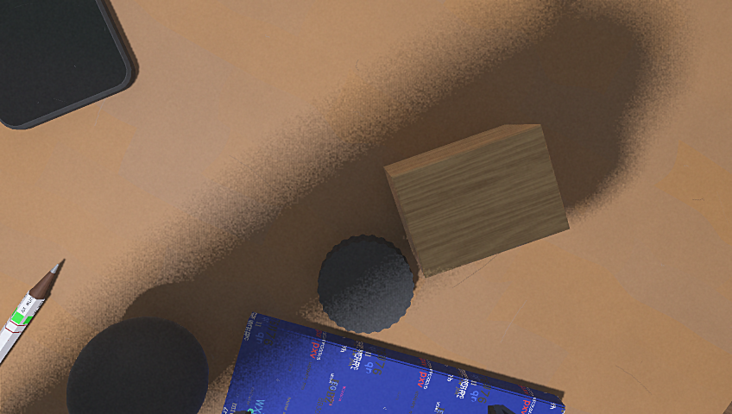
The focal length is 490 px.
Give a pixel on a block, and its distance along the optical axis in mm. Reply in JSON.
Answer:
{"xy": [477, 197], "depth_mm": 225}

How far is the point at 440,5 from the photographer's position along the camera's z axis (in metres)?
0.262

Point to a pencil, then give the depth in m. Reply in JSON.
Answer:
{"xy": [24, 312], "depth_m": 0.272}

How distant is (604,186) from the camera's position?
281 millimetres

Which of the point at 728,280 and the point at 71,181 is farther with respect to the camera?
the point at 728,280

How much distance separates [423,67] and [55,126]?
0.658 feet

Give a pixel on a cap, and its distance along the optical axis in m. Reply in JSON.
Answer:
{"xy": [365, 284], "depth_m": 0.269}

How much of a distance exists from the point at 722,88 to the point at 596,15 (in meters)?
0.083

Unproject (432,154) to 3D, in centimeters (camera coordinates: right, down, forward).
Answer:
(3.4, -2.7, 25.1)

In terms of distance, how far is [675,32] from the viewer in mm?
268

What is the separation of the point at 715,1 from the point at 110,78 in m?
0.323

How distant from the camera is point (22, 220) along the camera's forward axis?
273 millimetres

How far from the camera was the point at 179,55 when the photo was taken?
0.261 meters

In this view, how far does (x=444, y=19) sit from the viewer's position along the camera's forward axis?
0.863 ft

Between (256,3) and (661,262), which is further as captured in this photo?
(661,262)

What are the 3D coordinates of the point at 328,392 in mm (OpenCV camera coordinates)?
(-22, 106, 282)

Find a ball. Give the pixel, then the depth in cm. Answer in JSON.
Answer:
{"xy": [139, 370], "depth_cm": 22.8}

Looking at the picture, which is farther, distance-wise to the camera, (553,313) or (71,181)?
(553,313)

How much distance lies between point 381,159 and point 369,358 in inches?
4.45

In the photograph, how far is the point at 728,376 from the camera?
30.3 cm

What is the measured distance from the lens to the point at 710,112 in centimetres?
27.6
